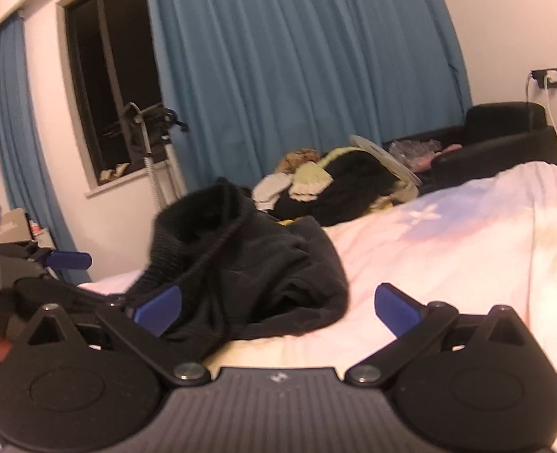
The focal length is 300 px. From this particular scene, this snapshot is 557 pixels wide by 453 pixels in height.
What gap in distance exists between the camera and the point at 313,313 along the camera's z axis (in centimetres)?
33.0

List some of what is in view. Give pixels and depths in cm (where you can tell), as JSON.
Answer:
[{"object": "window", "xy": [113, 88]}, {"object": "black armchair", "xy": [500, 136]}, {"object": "steamer stand", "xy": [150, 173], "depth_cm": 117.6}]

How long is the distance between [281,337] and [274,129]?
1268 millimetres

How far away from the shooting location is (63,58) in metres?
1.299

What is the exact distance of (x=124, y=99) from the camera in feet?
4.902

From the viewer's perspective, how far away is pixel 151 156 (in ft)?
3.871

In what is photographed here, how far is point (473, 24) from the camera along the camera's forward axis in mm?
1060

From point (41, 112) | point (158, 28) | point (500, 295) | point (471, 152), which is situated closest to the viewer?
point (500, 295)

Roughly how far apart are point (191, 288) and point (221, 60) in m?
1.345

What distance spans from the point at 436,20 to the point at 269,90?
43.29 inches

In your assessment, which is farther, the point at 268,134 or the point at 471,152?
the point at 268,134

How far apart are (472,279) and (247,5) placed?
5.094ft

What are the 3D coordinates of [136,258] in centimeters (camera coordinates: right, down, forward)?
(-86.8, 20.1, 166.7)

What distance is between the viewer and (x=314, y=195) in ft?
3.507

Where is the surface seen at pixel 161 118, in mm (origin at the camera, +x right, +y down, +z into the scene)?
(-511, -469, 1169)

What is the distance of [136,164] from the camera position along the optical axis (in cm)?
159.3

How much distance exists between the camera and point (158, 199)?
123.5 centimetres
